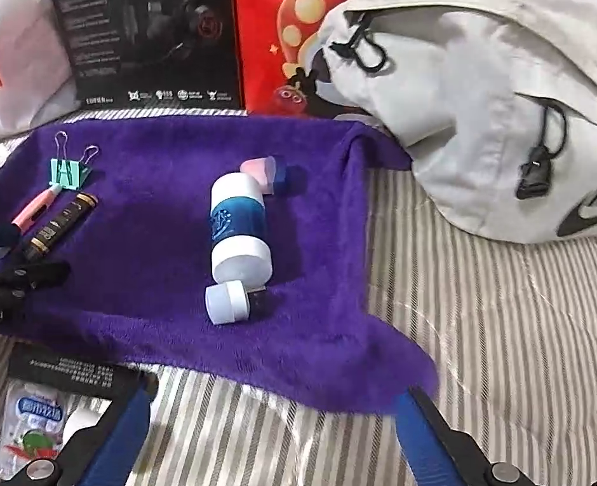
Q: Need the closer of the surface at <241, 341> and the surface at <216, 154> to the camera. Tell me briefly.
A: That's the surface at <241, 341>.
Q: Need the closer of the surface at <576, 341> and the surface at <340, 166> to the camera. Tell me briefly.
A: That's the surface at <576, 341>.
Q: Estimate how far from the lens the surface at <173, 309> is. In centimetres, please. Tell me briefly.
A: 23 cm from the camera.
Q: Please tell me the depth of the surface at <588, 118> as seen from the camera. In centimetres, please. Tell me briefly.
A: Around 21 cm.
Q: Say the depth of the surface at <562, 203>. In centimetres, please. Tell me briefly.
A: 23 cm or so.
